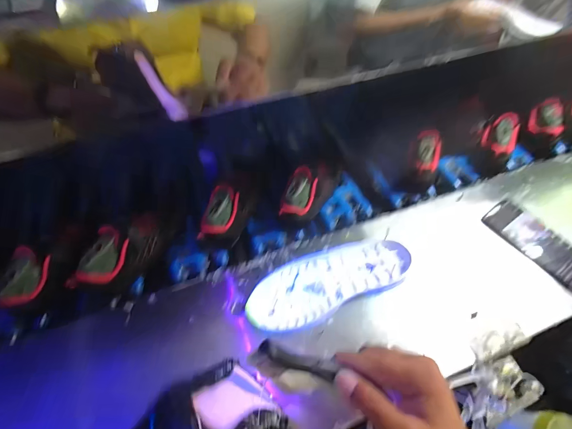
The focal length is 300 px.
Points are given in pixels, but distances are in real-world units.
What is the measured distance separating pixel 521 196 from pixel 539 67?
28.2 centimetres

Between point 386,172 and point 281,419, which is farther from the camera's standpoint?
point 386,172

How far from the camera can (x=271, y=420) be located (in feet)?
0.78

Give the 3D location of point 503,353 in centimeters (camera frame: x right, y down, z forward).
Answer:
(28.4, 18.2, 38.9)

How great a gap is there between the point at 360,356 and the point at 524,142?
24.91 inches

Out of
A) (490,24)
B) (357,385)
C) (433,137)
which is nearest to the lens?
(357,385)

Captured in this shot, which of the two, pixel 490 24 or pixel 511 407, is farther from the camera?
pixel 490 24

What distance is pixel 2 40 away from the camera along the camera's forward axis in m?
0.49

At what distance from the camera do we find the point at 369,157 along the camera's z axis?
28.61 inches

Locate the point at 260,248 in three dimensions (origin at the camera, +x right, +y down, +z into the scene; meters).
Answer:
(-0.045, 0.060, 0.521)

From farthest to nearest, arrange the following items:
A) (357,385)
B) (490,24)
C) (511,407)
(490,24)
(511,407)
(357,385)

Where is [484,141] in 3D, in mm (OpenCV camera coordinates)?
(389, -143, 583)

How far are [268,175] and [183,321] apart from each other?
353 millimetres

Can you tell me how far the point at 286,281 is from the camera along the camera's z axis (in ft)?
1.44

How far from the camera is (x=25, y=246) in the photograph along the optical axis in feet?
1.39

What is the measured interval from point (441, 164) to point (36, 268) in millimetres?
742

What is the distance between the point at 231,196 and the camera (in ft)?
1.60

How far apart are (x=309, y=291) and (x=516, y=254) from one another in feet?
1.13

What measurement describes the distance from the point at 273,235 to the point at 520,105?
60.3cm

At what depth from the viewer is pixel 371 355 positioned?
26.8 cm

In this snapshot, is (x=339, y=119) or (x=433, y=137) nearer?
(x=433, y=137)

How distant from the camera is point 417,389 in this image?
9.19 inches

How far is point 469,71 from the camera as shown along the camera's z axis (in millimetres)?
695
